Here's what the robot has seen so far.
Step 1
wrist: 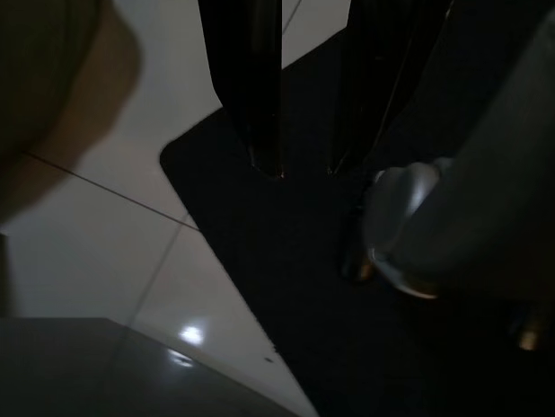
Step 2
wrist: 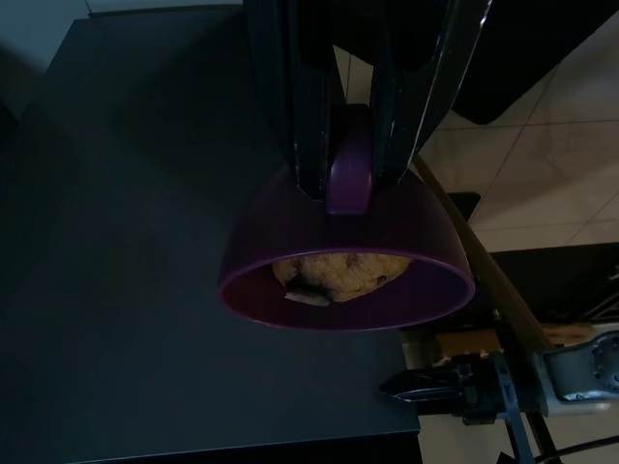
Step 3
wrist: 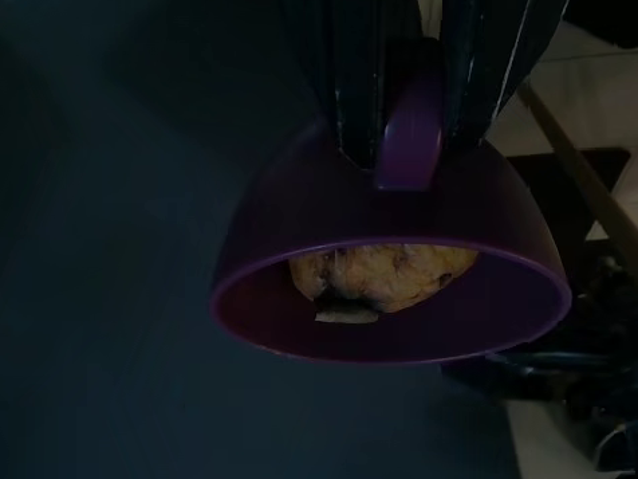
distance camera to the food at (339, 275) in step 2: 15 centimeters
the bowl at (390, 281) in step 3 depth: 15 centimeters
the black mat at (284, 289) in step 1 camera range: 65 centimeters
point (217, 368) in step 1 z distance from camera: 64 centimeters
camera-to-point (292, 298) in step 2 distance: 16 centimeters
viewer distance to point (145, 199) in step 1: 77 centimeters
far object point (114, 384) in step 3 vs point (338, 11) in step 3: Point (114, 384) in step 3
